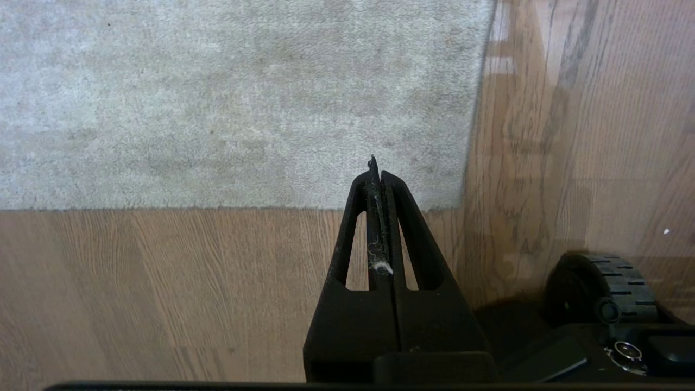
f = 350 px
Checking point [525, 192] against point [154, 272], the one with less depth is point [525, 192].
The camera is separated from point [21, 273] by 590 millimetres.
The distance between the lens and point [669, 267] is 537 millimetres.
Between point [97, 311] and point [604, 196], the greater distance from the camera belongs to point [97, 311].
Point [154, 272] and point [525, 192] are 584 millimetres apart.
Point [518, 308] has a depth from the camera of 550 millimetres.
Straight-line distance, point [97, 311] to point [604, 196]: 843 millimetres.
